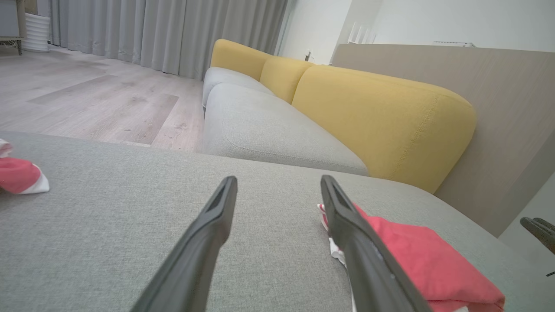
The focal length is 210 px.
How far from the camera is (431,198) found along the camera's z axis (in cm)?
56.3

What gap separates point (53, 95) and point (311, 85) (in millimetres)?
1663

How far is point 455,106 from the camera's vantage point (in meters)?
0.686

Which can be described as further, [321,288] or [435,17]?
[435,17]

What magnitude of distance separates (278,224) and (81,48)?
395.2 cm

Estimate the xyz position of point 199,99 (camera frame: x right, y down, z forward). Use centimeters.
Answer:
(-82.1, -68.9, 222.4)

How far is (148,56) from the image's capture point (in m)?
2.990

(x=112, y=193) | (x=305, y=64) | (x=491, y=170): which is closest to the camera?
(x=112, y=193)

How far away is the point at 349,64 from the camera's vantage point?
5.199 feet

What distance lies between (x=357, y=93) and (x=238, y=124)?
604 mm

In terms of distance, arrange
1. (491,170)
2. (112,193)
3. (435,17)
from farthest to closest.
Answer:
(435,17) → (491,170) → (112,193)

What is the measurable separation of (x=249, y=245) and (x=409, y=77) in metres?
1.244

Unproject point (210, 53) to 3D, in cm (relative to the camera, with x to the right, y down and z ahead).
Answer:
(-101.0, -170.2, 318.0)

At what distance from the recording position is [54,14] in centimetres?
245.0

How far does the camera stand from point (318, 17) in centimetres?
213.9

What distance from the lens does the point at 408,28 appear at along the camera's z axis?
144.2 cm

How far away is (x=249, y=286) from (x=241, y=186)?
0.153 m

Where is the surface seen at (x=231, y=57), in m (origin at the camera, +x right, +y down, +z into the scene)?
(-0.548, -1.297, 2.539)

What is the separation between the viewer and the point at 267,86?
2283 mm

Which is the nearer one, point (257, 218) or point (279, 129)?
point (257, 218)

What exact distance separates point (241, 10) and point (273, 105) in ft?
9.105

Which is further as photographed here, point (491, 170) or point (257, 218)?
point (491, 170)

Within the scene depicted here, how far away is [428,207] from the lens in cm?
48.4
